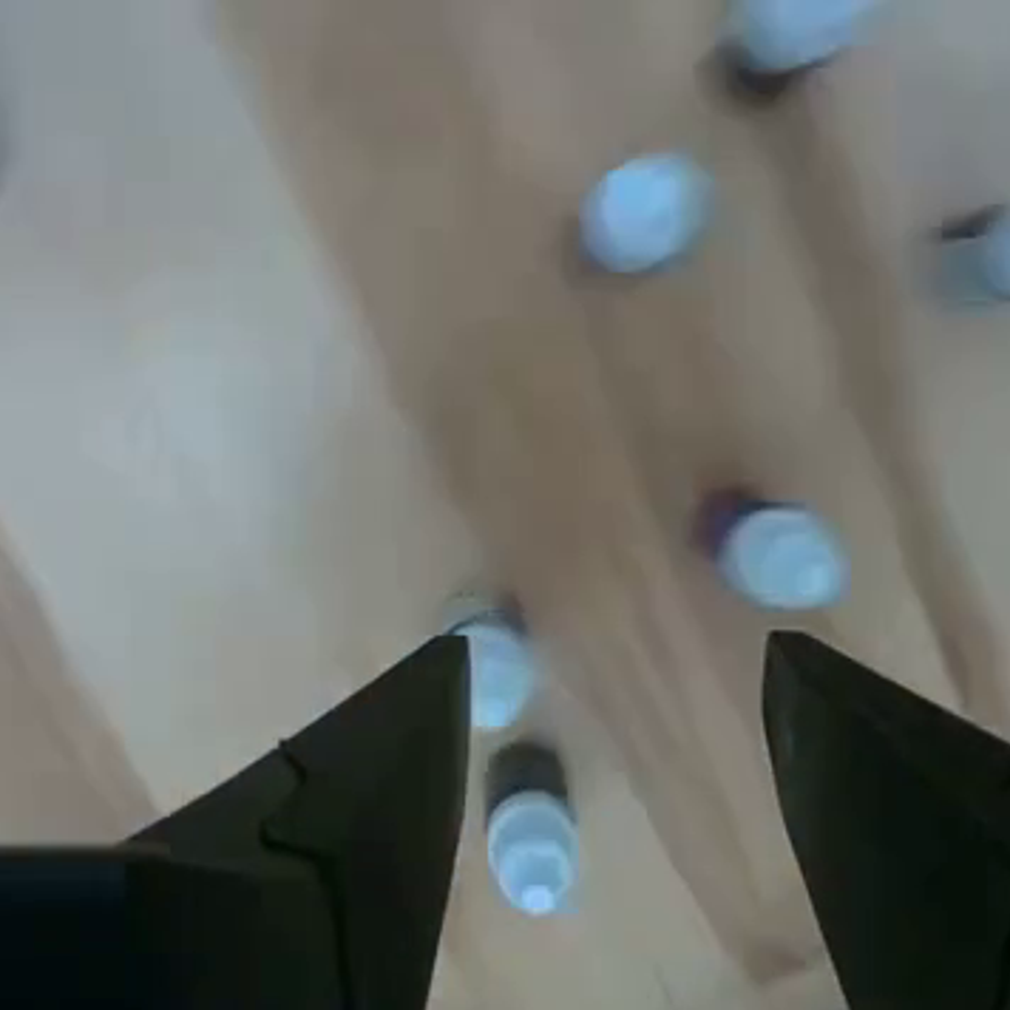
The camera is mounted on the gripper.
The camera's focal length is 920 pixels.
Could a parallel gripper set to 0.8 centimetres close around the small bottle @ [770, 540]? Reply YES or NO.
NO
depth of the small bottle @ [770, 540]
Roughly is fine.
From the viewpoint of this photo, the small bottle @ [770, 540] is 17 centimetres away.
